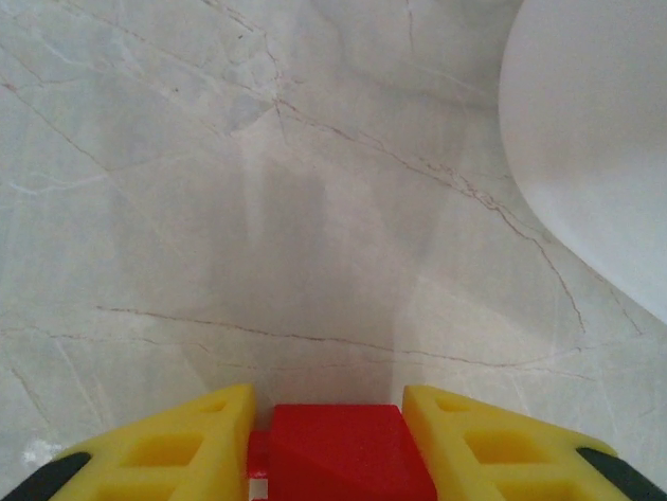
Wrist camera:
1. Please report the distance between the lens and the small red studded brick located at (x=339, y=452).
About 7.8 cm
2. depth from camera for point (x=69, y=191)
About 8.5 cm
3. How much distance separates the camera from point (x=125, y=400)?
About 9.0 cm
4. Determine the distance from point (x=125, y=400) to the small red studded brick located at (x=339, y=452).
About 4.9 cm
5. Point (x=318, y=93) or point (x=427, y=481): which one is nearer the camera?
Point (x=427, y=481)
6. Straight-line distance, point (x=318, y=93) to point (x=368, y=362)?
About 6.3 cm
